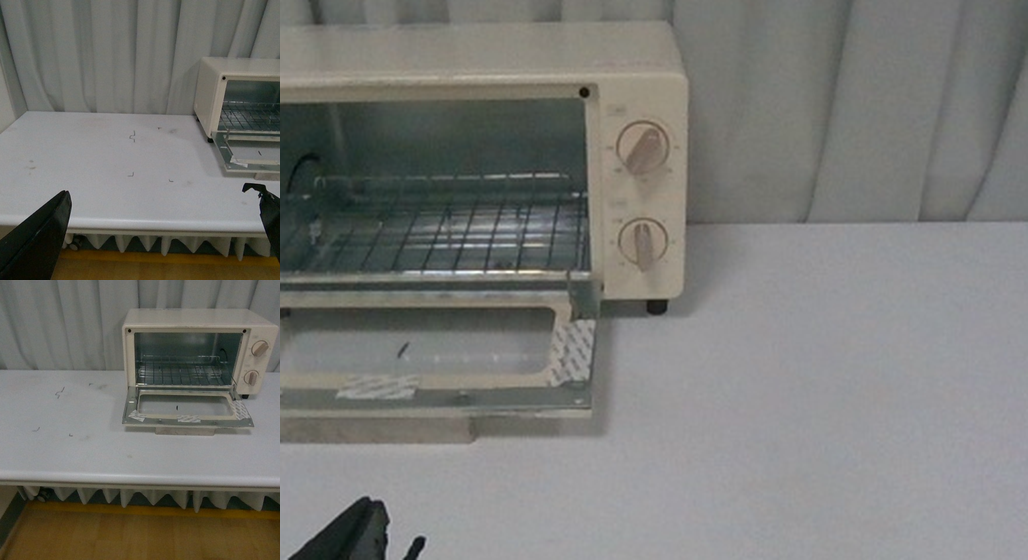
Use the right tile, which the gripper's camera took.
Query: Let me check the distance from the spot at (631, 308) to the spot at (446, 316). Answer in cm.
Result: Roughly 15.4 centimetres.
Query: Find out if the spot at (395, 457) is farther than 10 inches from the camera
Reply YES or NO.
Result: YES.
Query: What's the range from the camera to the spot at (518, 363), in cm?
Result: Roughly 57.2 centimetres.
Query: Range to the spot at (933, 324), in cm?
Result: Roughly 69.7 centimetres.
